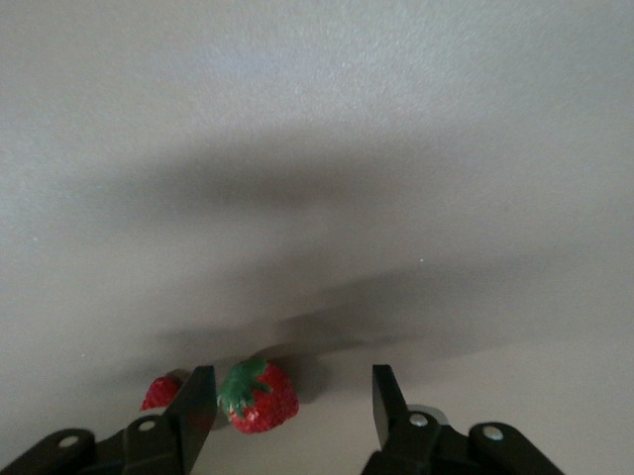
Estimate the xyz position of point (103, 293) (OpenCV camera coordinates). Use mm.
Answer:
(-99, 25, 175)

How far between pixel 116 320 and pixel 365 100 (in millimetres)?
149

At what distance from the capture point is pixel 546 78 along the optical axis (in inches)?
5.63

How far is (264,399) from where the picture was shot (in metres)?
0.165

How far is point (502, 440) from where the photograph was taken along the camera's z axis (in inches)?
3.89

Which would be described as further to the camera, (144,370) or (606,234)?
(144,370)

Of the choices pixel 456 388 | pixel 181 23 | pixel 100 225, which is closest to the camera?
pixel 181 23

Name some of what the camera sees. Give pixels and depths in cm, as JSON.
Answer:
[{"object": "strawberry", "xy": [260, 395], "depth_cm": 16.5}]

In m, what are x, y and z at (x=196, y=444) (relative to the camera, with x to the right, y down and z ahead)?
(-0.042, 0.071, 0.131)

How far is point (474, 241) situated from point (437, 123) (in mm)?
53

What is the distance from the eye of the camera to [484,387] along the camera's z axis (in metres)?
0.186

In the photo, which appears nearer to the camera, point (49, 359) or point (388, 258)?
point (388, 258)

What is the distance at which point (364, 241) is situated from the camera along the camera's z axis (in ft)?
0.540

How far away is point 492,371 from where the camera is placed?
0.183 m

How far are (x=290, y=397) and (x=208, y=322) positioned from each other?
52 mm

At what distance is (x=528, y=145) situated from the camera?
0.151 meters

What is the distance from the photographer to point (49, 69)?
14.7 cm

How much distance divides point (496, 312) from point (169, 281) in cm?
14.9
